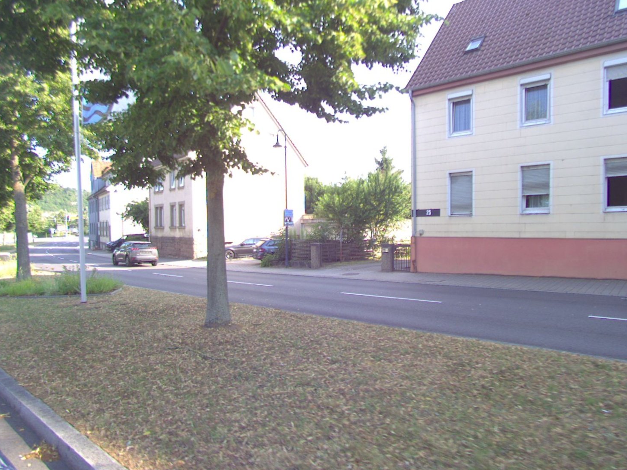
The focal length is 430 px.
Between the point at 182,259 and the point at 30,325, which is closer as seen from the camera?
the point at 30,325

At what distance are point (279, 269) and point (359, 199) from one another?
19.0 ft

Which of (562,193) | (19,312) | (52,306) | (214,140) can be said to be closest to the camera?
(214,140)

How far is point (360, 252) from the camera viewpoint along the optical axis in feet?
80.3

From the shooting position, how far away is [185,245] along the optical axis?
30.8 m

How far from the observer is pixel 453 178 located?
1601 centimetres

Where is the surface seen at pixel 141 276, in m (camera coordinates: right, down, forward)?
(-7.77, 1.85, 19.67)

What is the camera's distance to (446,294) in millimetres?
11569

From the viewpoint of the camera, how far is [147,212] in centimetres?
4137

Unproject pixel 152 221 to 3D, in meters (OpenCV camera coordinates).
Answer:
(-13.54, -1.15, 36.53)

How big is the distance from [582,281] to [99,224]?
55866 mm

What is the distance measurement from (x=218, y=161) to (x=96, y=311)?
5219 millimetres

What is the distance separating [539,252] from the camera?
1391 centimetres

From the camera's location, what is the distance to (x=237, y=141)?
15.8ft

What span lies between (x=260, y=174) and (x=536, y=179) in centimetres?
1217

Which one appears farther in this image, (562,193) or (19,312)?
(562,193)

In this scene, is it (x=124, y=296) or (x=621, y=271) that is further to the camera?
(x=621, y=271)

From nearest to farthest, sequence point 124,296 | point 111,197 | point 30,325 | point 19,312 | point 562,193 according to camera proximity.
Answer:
point 30,325 → point 19,312 → point 124,296 → point 562,193 → point 111,197

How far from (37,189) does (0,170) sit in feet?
5.35

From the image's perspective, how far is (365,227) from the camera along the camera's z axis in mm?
24475

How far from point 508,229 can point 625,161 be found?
151 inches

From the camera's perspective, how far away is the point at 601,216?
12.8 metres

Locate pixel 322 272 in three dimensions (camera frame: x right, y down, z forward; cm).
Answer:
(42, 165, 1955)
